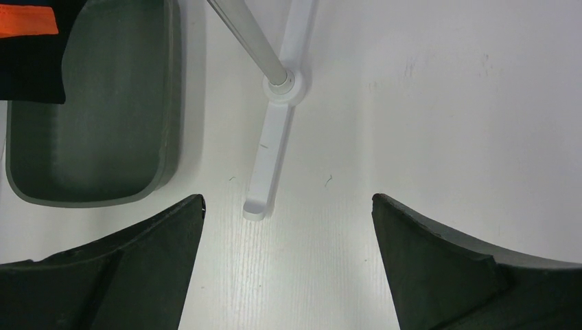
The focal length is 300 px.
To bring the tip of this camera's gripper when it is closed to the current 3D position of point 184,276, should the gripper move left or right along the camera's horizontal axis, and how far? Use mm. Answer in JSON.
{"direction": "left", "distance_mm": 42}

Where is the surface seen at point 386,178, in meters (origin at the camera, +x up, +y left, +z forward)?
(-0.016, -0.126, 0.384)

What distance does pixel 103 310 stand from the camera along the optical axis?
70mm

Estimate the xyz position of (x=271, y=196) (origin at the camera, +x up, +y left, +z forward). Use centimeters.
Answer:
(-4.1, 2.4, 40.2)

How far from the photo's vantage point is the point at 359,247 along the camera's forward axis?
38.3 cm

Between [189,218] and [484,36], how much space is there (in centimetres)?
42.7

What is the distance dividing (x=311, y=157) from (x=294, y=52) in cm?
14.7

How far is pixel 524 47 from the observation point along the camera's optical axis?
36.6 centimetres

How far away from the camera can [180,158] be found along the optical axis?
439 mm

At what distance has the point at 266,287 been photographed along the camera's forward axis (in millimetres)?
401

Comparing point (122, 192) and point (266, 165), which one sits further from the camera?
point (122, 192)

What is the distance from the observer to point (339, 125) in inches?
15.77

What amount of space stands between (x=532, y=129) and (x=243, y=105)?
0.371 meters

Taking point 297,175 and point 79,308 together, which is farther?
point 297,175

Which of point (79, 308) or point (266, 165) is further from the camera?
point (266, 165)

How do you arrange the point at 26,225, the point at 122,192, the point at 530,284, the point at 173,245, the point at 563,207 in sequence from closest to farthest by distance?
the point at 530,284 → the point at 173,245 → the point at 563,207 → the point at 122,192 → the point at 26,225

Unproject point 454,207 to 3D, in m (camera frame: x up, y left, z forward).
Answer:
(-0.052, -0.205, 0.366)

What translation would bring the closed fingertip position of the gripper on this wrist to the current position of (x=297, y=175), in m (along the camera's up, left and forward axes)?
(0.004, -0.012, 0.256)

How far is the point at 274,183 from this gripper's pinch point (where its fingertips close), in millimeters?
260

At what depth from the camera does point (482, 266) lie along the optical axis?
6.4 centimetres

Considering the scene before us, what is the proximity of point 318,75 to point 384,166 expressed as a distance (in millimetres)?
153

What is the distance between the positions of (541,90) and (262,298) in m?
0.440

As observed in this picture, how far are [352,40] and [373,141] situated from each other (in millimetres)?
143

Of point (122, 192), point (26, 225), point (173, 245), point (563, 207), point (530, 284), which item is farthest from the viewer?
point (26, 225)

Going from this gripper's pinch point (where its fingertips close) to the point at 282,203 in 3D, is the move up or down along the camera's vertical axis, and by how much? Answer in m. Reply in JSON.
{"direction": "down", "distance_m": 0.034}

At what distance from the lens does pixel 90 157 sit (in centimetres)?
46.5

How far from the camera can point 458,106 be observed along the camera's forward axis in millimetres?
375
